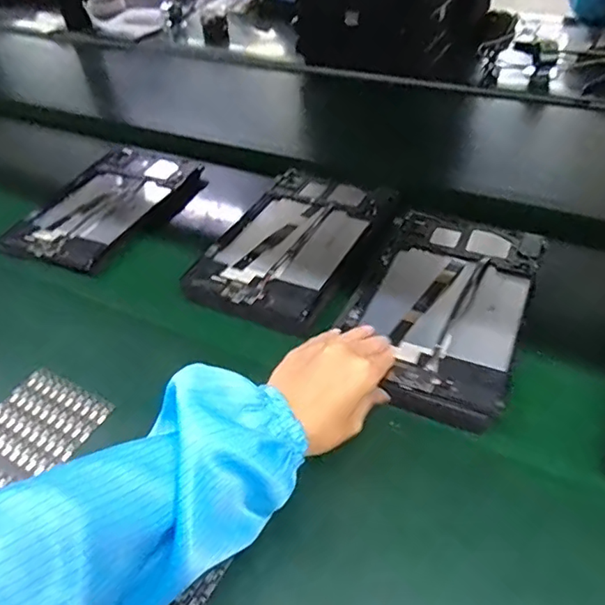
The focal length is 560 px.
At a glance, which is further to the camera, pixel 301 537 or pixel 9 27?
pixel 9 27

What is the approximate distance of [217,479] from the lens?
1.076ft

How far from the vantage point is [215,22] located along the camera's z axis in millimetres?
1168

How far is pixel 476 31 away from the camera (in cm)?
101.7

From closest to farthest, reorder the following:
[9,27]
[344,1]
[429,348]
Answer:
[429,348] < [344,1] < [9,27]

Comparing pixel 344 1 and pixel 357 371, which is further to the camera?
pixel 344 1

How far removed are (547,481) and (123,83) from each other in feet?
3.972

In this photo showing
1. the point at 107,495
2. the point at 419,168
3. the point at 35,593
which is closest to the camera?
the point at 35,593

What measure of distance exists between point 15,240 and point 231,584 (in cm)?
48.7

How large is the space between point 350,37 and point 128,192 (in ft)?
1.586

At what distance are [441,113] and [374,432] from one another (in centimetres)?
72.4

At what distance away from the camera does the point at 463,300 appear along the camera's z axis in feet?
1.657

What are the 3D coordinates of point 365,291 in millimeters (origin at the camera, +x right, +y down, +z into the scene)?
(61, -10, 531)

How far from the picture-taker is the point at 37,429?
476 millimetres

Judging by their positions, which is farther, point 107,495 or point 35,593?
point 107,495

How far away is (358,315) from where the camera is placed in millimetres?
509

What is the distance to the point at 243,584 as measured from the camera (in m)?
0.373

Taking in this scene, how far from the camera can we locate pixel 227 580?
37.4 cm

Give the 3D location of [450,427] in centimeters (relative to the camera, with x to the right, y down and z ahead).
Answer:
(11.6, 9.8, 43.0)

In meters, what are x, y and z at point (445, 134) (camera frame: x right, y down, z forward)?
(0.248, -0.291, 0.967)

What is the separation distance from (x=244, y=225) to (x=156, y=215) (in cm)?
14.4

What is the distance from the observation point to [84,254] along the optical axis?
62.5 cm

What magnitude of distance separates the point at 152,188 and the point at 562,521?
598 mm
